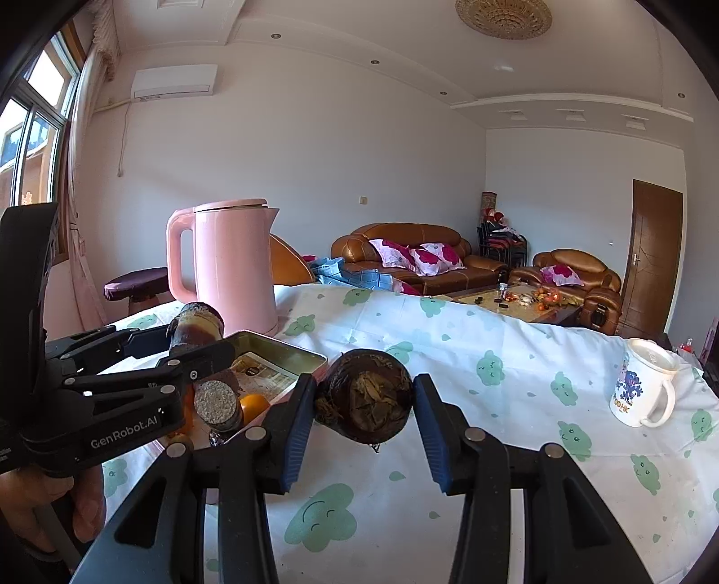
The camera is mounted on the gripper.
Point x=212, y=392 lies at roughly 19.2 cm from the camera.
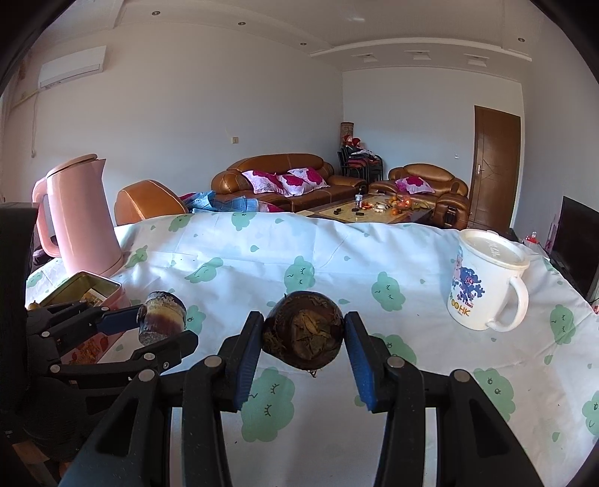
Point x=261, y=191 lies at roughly 229.0 cm from the camera.
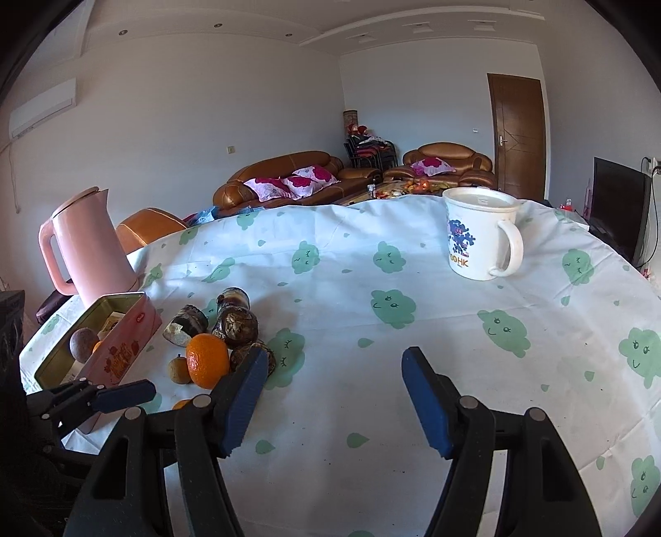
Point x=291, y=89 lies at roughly 290.0 cm from the camera.
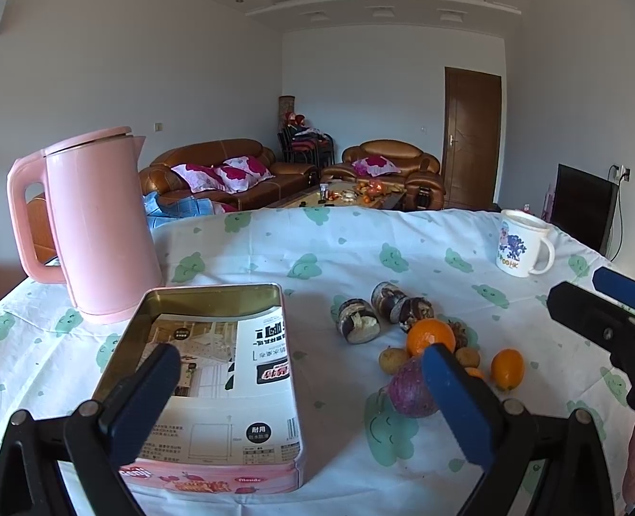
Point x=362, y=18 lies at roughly 320.1 cm from the camera.
